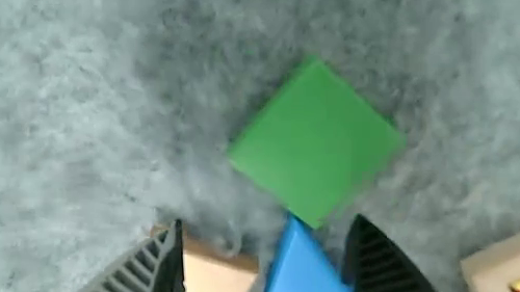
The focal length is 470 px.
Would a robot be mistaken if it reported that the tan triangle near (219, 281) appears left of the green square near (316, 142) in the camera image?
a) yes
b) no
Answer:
b) no
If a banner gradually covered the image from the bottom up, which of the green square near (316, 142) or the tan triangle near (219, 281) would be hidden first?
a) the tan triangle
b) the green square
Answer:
a) the tan triangle
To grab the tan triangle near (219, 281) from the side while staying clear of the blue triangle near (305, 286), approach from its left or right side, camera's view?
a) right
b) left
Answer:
b) left
